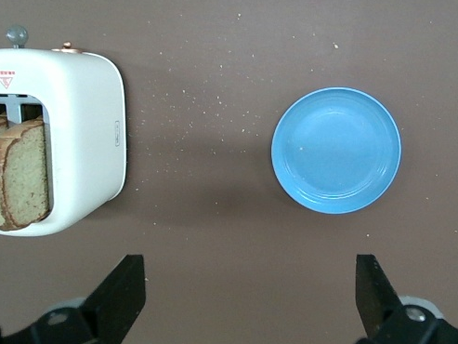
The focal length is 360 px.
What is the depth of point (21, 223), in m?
0.372
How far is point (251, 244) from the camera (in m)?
0.598
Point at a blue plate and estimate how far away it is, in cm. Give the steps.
Position in the image: (336, 145)
Edge pixels: (271, 150), (400, 150)
Apparent size = 400 - 271 = 129 px
Physical size ≈ 19.9 cm
Depth = focal length · physical size / apparent size = 360 · 19.9 / 129 = 55.5 cm
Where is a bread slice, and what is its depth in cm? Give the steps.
Position in the image: (14, 162)
Edge pixels: (11, 127), (18, 228)
Apparent size = √((18 - 11)² + (228 - 127)²) = 101 px
Physical size ≈ 10.4 cm
Depth = focal length · physical size / apparent size = 360 · 10.4 / 101 = 37.1 cm
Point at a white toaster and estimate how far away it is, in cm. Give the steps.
Position in the image: (70, 86)
Edge pixels: (46, 51), (55, 232)
Apparent size = √((55 - 46)² + (232 - 51)²) = 181 px
Physical size ≈ 21.3 cm
Depth = focal length · physical size / apparent size = 360 · 21.3 / 181 = 42.4 cm
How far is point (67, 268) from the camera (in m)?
0.604
